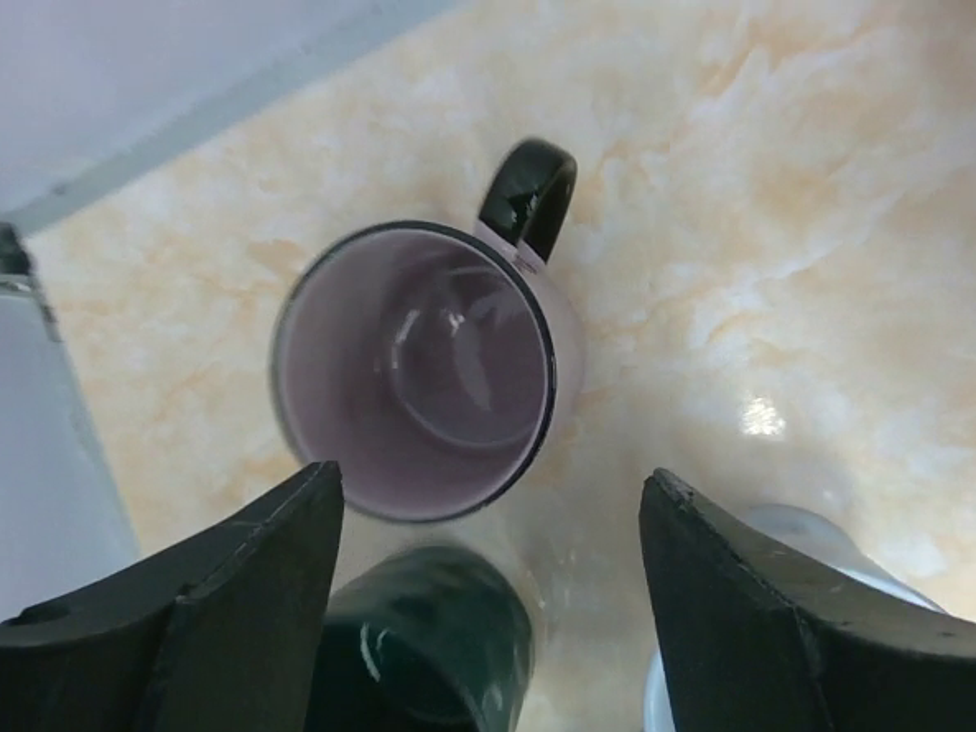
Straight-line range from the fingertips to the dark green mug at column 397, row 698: 20 centimetres.
